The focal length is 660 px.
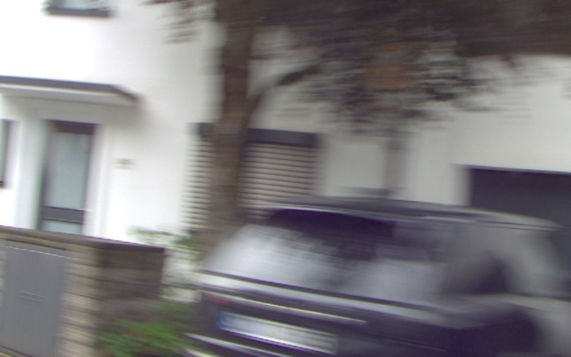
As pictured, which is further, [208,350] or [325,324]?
[208,350]

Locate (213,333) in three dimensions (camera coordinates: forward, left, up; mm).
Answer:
(3554, 384, -809)

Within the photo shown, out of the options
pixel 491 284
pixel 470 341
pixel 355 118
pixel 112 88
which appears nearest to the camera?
pixel 470 341

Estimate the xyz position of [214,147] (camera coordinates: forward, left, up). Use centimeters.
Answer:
(727, 74, 30)

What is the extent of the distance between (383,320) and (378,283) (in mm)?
745

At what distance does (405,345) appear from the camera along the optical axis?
3217 mm

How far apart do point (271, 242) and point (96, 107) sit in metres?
7.20

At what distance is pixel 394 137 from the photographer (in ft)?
24.4

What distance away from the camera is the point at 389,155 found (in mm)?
8917

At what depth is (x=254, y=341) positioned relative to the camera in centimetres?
350

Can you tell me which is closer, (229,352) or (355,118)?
(229,352)

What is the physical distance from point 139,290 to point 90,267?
0.59 metres

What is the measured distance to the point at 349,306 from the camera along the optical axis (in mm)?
3293

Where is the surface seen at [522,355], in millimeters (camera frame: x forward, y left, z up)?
(3896, -1484, -1055)

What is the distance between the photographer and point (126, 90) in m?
10.2

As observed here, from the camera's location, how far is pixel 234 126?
714cm

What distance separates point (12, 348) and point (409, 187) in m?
5.08

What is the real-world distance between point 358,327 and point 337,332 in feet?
0.41

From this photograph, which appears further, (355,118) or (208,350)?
(355,118)

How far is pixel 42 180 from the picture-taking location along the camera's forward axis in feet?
35.1

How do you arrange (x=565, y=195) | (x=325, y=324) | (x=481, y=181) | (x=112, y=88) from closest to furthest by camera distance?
(x=325, y=324)
(x=565, y=195)
(x=481, y=181)
(x=112, y=88)

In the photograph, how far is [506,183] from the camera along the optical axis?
28.2ft

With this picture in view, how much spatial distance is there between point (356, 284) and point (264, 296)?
1.68ft
